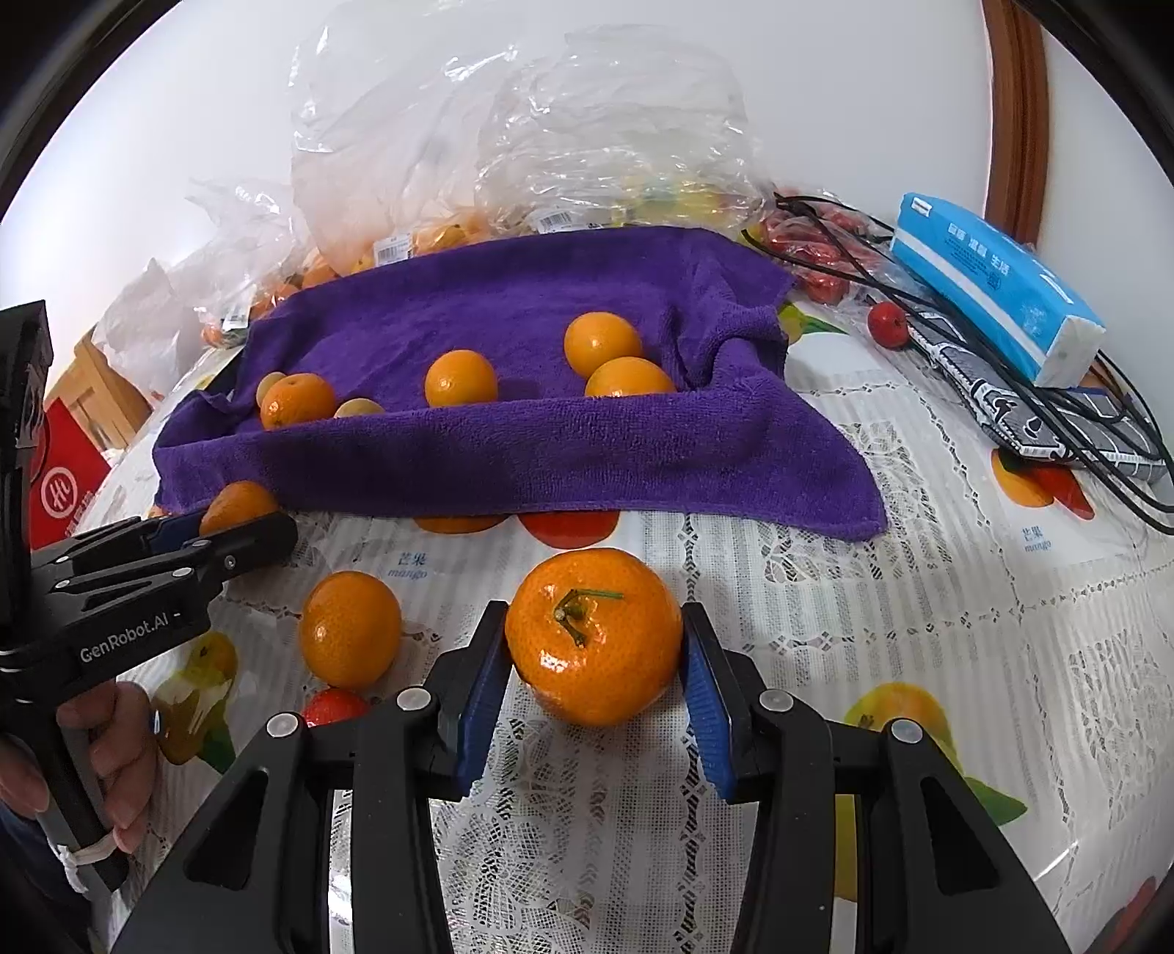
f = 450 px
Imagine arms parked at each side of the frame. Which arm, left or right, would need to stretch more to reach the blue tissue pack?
Left.
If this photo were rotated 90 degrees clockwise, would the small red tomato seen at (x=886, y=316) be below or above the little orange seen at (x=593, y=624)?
Below.
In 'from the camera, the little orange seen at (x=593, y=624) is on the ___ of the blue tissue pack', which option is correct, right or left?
Left.
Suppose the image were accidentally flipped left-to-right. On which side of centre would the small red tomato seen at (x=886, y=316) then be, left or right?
Left.
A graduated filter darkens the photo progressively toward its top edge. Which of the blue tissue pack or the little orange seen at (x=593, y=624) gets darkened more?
The blue tissue pack.
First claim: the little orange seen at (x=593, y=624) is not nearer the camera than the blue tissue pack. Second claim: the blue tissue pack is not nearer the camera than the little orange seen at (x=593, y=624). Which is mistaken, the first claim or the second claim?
The first claim.
